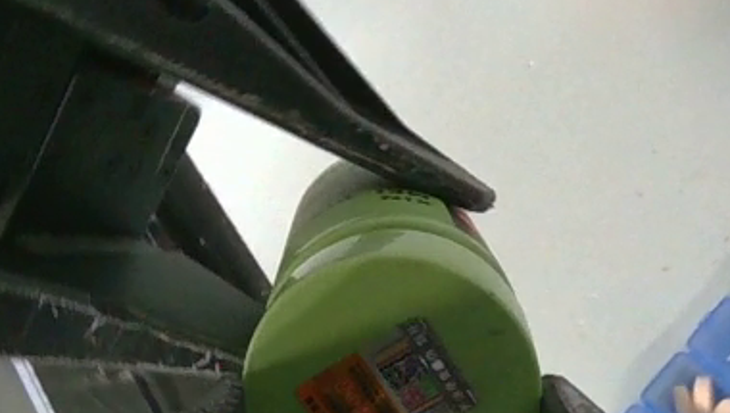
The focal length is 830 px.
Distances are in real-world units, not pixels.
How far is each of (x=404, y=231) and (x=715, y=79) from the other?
0.278 metres

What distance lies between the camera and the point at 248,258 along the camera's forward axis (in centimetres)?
44.6

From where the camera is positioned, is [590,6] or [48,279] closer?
[48,279]

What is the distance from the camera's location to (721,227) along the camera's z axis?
0.349m

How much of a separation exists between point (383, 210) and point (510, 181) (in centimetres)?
25.0

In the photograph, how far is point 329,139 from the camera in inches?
6.71

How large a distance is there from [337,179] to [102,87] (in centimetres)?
5.5

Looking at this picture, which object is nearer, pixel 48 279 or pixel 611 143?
pixel 48 279

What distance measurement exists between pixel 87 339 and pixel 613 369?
9.96 inches

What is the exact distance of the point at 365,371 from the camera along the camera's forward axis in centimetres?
13.1

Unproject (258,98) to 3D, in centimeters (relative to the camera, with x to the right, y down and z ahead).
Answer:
(-2.0, -2.0, 16.4)

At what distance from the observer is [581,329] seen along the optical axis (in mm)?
365

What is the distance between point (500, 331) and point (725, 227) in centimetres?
25.8

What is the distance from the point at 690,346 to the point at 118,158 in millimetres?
239

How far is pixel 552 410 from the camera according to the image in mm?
122

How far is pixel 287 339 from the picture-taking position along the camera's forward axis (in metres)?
0.131

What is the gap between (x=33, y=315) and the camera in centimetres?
16.5

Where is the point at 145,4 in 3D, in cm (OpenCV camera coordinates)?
(-3.8, -3.5, 15.1)

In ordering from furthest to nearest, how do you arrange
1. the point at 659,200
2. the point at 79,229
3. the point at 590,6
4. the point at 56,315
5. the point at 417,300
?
the point at 590,6 → the point at 659,200 → the point at 79,229 → the point at 56,315 → the point at 417,300

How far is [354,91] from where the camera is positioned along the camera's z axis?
0.645 ft

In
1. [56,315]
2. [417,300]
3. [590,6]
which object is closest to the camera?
[417,300]

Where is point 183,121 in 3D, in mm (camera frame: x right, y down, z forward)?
(-46, -21, 216)

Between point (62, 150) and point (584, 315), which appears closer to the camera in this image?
point (62, 150)
